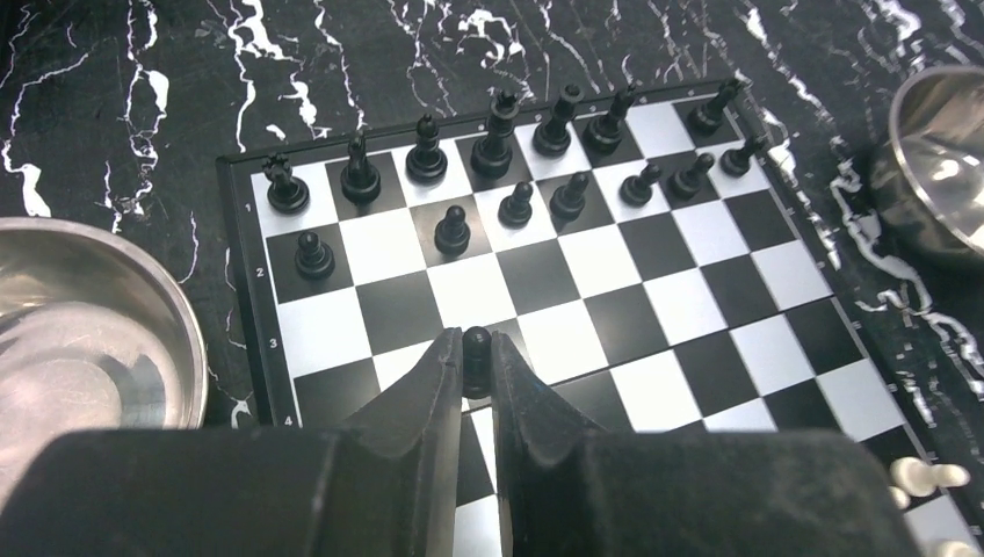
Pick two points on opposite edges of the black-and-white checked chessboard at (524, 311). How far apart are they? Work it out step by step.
Real span: about 27.1 cm
Edge pixels: (251, 351), (822, 269)
Span in the image = sqrt((822 - 251)^2 + (351 - 269)^2) = 577 px
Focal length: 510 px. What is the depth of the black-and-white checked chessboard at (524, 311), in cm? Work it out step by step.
Distance from the camera = focal length * real span / span in the image = 510 * 27.1 / 577 = 24.0 cm
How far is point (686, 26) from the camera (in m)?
0.33
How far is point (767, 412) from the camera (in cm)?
22.0
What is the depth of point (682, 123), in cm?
27.6
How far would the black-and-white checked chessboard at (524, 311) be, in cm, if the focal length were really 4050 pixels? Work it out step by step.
Distance from the camera = focal length * real span / span in the image = 4050 * 27.1 / 577 = 190.2 cm
